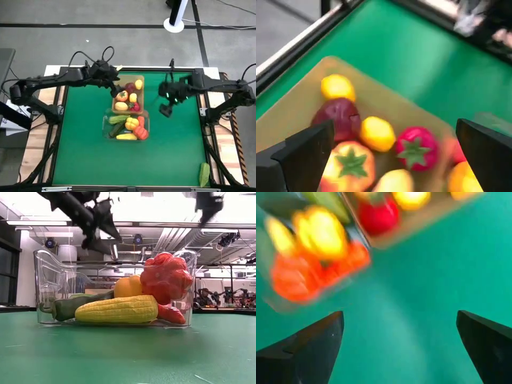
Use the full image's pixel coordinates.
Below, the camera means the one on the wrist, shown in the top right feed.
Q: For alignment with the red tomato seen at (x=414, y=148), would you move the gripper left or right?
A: Going by the photo, right.
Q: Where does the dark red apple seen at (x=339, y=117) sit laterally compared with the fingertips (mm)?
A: Best guess: 71 mm left.
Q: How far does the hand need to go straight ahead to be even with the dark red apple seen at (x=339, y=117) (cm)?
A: I'd say 12.9 cm.
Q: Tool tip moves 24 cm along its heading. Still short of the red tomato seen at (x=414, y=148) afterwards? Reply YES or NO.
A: NO
